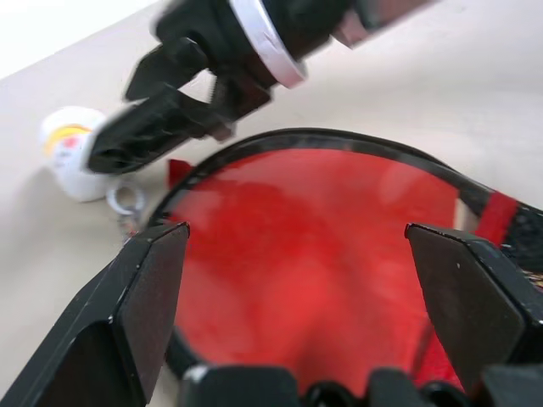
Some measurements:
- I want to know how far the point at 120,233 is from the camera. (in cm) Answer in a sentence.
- It's roughly 19.8 cm from the lens.
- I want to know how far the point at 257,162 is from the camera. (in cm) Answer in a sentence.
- It's roughly 21.5 cm from the lens.
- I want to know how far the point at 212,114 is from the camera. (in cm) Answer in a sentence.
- It's roughly 14.1 cm from the lens.
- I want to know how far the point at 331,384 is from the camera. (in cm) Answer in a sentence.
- It's roughly 5.6 cm from the lens.
